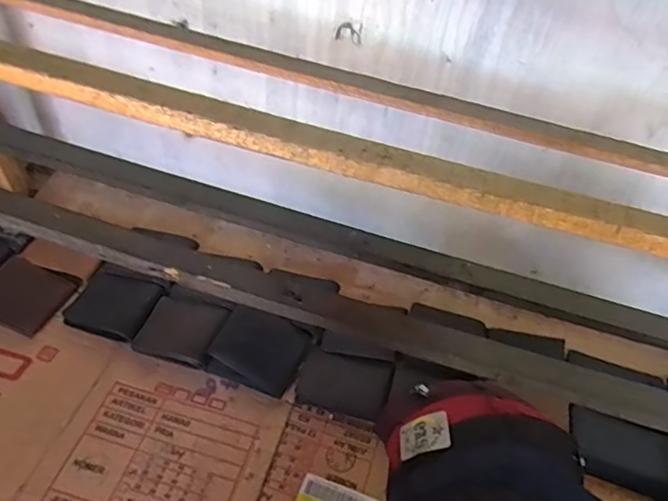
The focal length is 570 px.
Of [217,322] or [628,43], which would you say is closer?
[628,43]

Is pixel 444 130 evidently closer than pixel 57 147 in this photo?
No

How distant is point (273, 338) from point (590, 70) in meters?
0.493

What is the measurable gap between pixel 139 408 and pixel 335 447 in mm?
249

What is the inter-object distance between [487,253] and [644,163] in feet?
1.358

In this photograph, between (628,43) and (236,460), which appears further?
(236,460)

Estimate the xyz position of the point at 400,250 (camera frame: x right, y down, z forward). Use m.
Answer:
(0.072, 0.000, 0.613)

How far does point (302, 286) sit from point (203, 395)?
264 mm

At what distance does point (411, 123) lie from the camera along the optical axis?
2.485 feet

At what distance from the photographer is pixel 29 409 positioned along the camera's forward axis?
0.713 m

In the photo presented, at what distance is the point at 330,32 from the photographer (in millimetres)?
707

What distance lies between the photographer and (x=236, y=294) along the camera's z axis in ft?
1.827

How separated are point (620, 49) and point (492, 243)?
0.339 m

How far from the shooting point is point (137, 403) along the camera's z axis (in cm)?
72.4

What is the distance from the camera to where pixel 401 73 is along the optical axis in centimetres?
70.9

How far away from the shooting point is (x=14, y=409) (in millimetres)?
718

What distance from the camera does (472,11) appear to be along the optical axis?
2.075 ft

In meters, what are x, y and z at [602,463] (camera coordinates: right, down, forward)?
(0.335, 0.266, 0.703)

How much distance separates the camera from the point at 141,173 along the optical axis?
669 mm

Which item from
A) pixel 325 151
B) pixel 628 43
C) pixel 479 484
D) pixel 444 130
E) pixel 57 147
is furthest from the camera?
pixel 444 130

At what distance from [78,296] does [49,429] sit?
7.71 inches

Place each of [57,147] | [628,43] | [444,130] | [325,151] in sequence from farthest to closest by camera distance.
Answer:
[444,130], [57,147], [628,43], [325,151]

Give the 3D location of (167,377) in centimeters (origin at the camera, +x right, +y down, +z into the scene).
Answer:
(-21.6, 16.5, 74.6)
